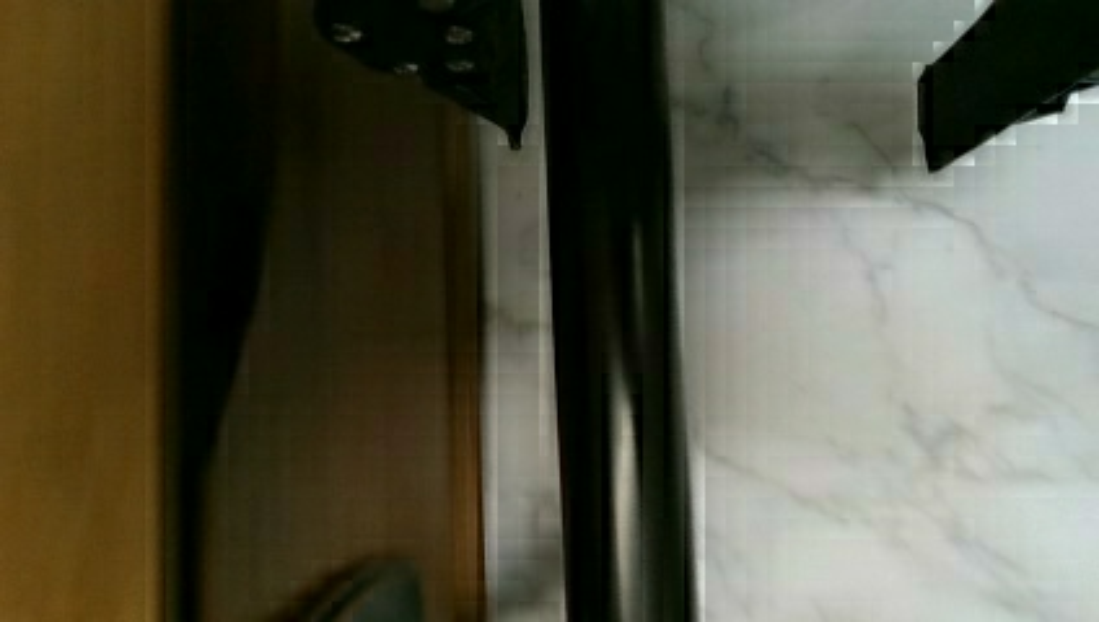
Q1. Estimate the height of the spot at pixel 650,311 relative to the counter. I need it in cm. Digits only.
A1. 8.2

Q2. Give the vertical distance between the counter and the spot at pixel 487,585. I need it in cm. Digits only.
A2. 0.0

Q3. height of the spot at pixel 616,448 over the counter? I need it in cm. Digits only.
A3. 8.4

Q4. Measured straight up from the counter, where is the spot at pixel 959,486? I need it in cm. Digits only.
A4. 0.0

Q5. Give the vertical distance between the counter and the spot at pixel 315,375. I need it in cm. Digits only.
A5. 8.8

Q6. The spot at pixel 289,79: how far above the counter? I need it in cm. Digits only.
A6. 9.7

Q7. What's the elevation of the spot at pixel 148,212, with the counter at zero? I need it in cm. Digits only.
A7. 12.7

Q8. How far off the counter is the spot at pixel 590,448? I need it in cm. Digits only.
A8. 8.4

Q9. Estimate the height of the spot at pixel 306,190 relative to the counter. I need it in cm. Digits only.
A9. 9.1

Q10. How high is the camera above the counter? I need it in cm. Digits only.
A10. 20.9

